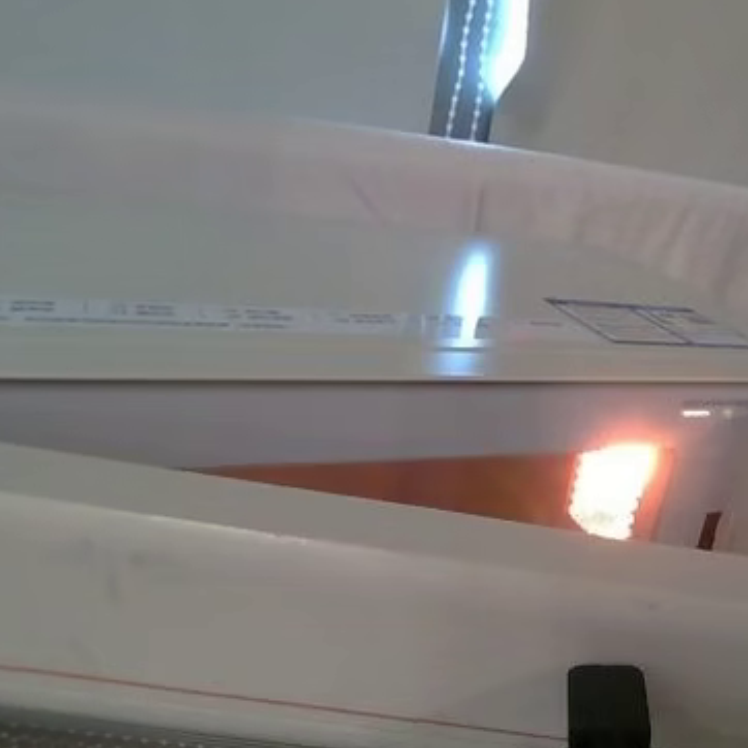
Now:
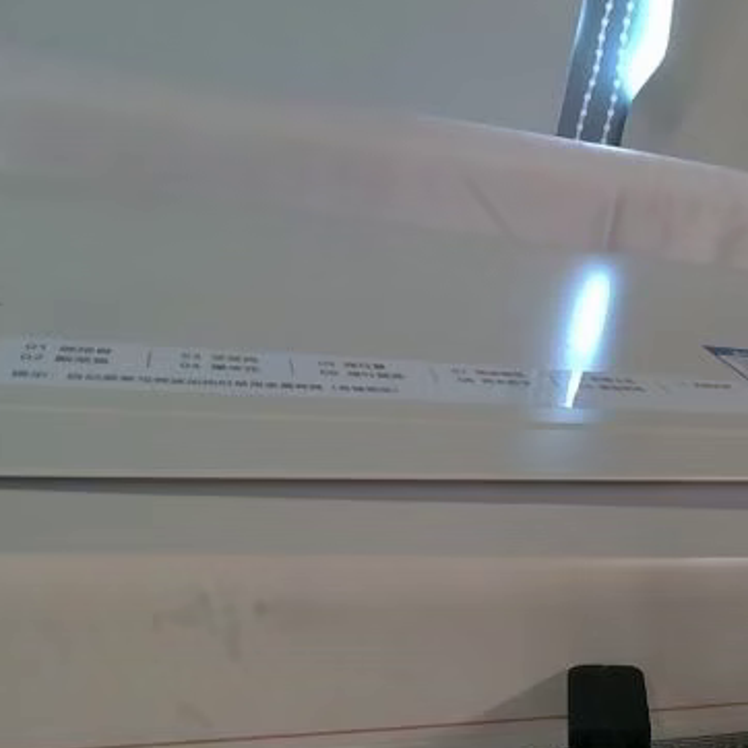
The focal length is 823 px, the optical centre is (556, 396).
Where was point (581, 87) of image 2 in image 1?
[448, 89]
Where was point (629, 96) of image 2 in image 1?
[493, 95]
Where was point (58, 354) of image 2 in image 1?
[13, 306]
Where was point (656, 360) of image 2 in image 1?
[504, 309]
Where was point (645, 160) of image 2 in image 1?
[506, 154]
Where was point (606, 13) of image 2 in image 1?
[467, 22]
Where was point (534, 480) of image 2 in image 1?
[401, 381]
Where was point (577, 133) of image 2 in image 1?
[447, 131]
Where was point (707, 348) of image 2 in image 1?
[547, 300]
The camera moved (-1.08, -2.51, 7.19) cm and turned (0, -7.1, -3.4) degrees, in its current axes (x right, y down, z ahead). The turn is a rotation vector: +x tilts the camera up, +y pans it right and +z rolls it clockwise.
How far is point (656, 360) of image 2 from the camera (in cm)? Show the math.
In image 1: (504, 309)
Lens distortion: small
Corrected for the turn = (504, 309) rotated by (0, 7.1, 3.4) degrees = (611, 309)
Disparity in y = 309 − 360 = -51 px
Pixels from centre = 309 − 396 = -87 px
Depth = (focal length × move down − pixels from centre × move ahead) ÷ disparity = (823 × (-2.51) − (-87) × 7.19) ÷ (-51) = (-2065.73 − (-625.53)) ÷ (-51) = -1440.2 ÷ (-51) = 28.2 cm
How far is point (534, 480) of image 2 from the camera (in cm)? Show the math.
In image 1: (401, 381)
Lens distortion: small
Corrected for the turn = (401, 381) rotated by (0, 7.1, 3.4) degrees = (506, 375)
Disparity in y = 375 − 480 = -105 px
Pixels from centre = 375 − 396 = -21 px
Depth = (focal length × move down − pixels from centre × move ahead) ÷ disparity = (823 × (-2.51) − (-21) × 7.19) ÷ (-105) = (-2065.73 − (-150.99)) ÷ (-105) = -1914.74 ÷ (-105) = 18.2 cm
